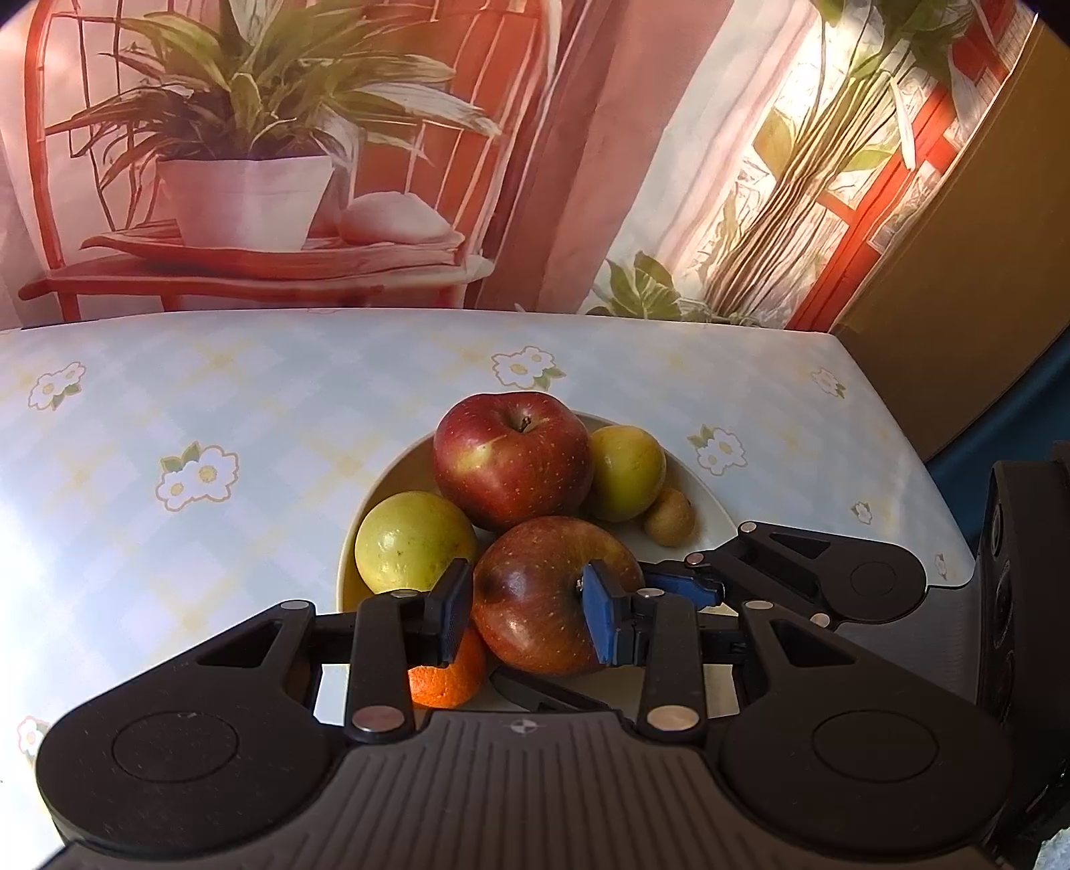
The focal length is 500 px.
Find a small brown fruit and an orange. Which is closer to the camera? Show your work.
Small brown fruit: at (671, 517), depth ≈ 24.1 cm
Orange: at (448, 682), depth ≈ 16.4 cm
Compare the depths: 16.4 < 24.1
Answer: orange
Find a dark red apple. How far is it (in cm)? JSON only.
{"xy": [535, 602], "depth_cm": 16.2}
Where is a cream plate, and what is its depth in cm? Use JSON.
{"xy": [400, 461], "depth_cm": 21.5}
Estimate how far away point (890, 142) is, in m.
0.353
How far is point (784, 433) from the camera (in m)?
0.350
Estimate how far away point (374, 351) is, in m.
0.288
